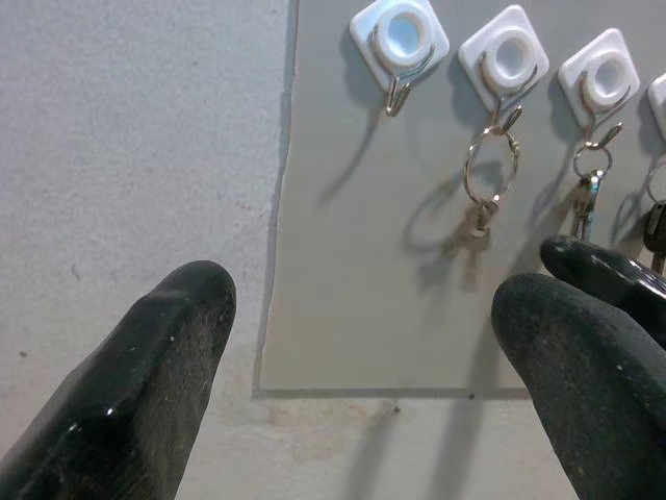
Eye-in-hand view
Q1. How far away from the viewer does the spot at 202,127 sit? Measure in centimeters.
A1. about 21.2cm

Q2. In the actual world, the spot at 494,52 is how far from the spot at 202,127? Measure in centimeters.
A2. about 15.7cm

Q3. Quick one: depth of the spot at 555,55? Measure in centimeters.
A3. about 23.4cm

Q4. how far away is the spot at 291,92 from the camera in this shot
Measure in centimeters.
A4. about 21.5cm

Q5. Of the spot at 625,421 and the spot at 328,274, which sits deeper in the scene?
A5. the spot at 328,274

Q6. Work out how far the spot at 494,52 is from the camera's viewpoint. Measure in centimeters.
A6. about 21.8cm

